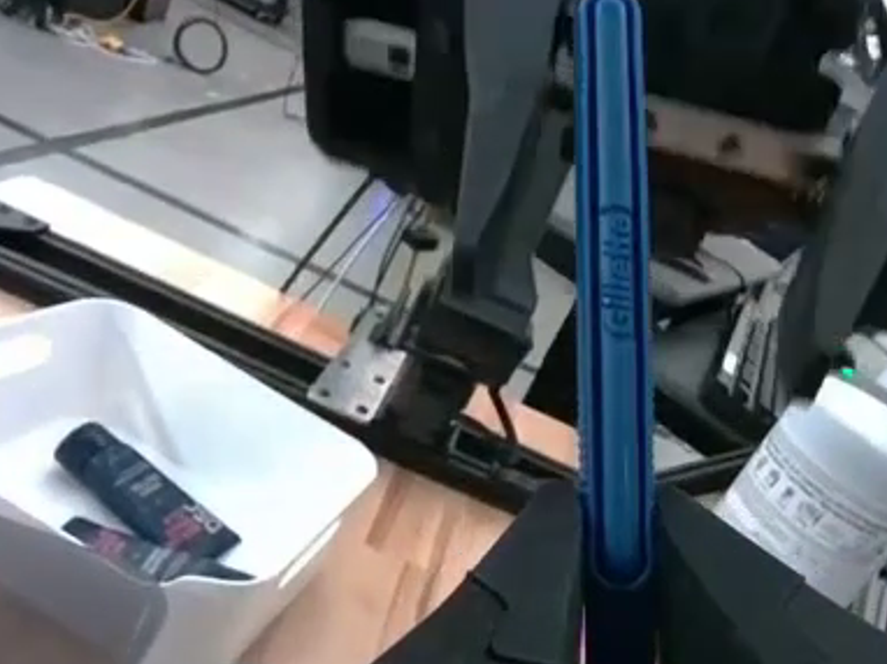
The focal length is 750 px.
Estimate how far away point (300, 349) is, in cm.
61.9
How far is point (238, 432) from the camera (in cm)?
44.3
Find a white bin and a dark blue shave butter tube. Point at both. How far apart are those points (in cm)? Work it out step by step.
White bin: pixel (84, 363), depth: about 42.4 cm
Dark blue shave butter tube: pixel (131, 486), depth: about 40.2 cm
Difference in the image plane: about 7.7 cm
Depth difference = 42.4 - 40.2 = 2.2 cm
Distance = sqrt(difference in the image plane^2 + depth difference^2) = sqrt(7.7^2 + 2.2^2) = 8.0 cm
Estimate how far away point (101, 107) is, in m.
2.994
